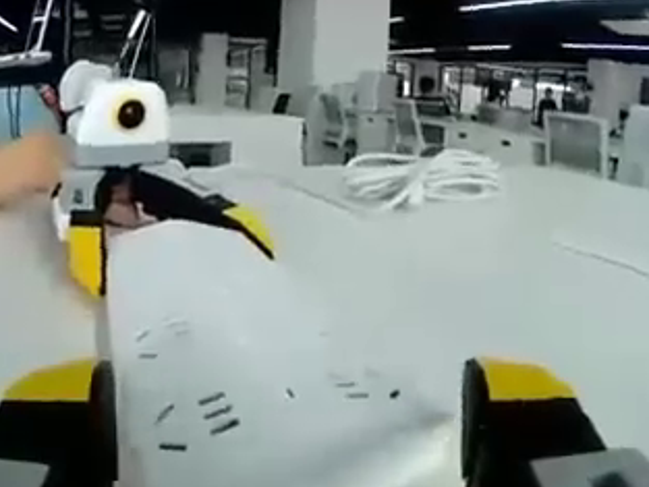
Distance of the surface at (x=94, y=170) from camera < 100 mm? Return a boolean.
false
Straight-line distance, the surface at (x=336, y=243) to the surface at (x=94, y=170) in millimeters? No need to be exact.
197 mm
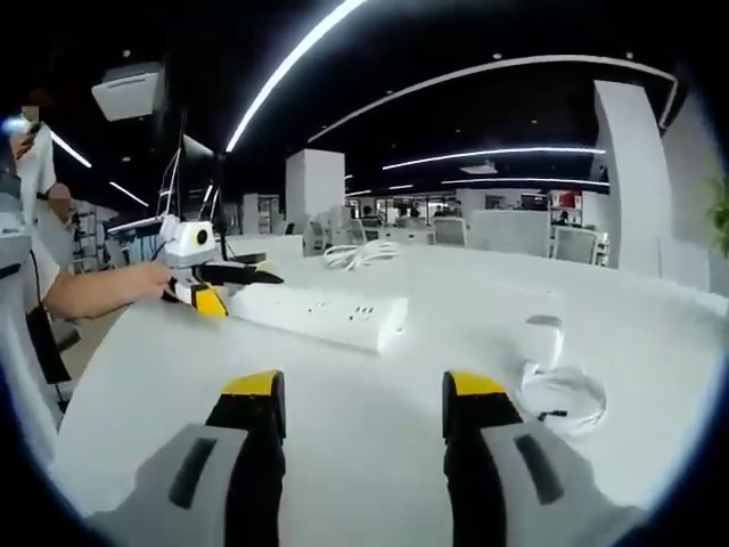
Distance of the surface at (x=236, y=149) from camera < 6000 mm? Return a boolean.
true
Straight-line distance, the surface at (x=559, y=262) to the surface at (x=195, y=358) in millimeters? No need to be exact.
965 mm
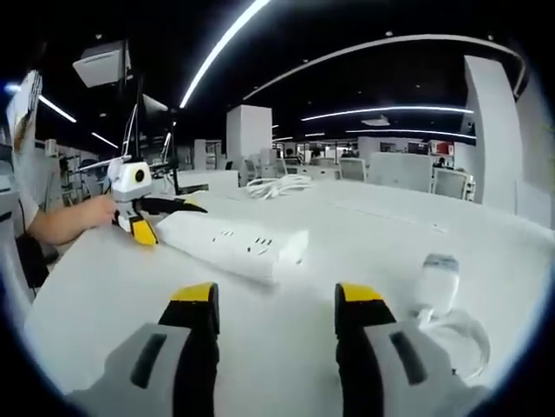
Distance of the surface at (x=291, y=186) from camera < 800 mm? Return a boolean.
true
Straight-line distance, the surface at (x=272, y=304) to the surface at (x=301, y=297) in millimeters? No need to be exact.
24 mm
